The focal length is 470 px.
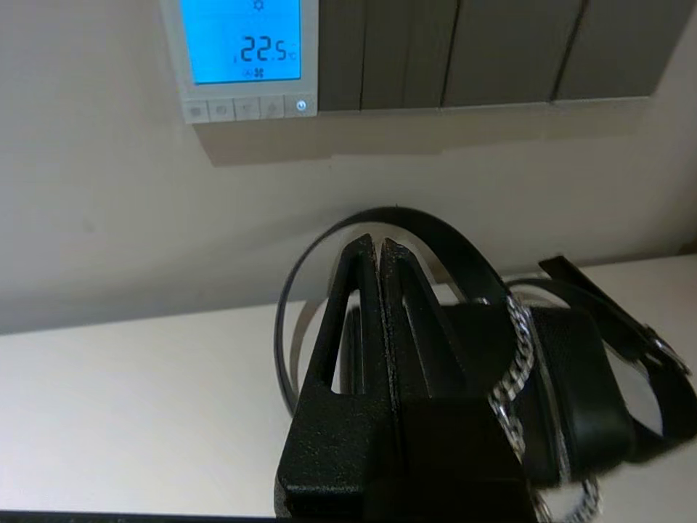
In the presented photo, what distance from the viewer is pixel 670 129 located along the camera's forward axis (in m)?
0.40

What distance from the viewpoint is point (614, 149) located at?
1.309 feet

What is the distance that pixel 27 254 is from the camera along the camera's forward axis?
35.9 centimetres

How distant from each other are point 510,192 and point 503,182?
0.047 feet

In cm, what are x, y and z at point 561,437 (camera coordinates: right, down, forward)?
(13.1, 10.9, 29.0)

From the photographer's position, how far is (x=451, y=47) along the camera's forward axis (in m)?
0.30

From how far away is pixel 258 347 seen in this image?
1.242 ft

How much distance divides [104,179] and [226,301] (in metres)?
0.16

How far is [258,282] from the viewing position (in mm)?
430

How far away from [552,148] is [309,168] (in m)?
0.20

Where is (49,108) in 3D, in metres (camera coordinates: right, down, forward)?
(-0.187, -0.095, 0.288)

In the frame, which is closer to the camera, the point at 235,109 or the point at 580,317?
the point at 235,109

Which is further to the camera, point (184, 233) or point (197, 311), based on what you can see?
point (197, 311)

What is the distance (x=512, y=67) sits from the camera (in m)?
0.31

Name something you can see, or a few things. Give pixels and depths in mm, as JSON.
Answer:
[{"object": "buttons", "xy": [247, 108], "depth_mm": 296}]

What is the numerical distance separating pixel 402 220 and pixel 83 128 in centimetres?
24.0

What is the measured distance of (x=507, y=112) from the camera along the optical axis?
13.96 inches

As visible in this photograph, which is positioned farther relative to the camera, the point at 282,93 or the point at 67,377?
the point at 67,377
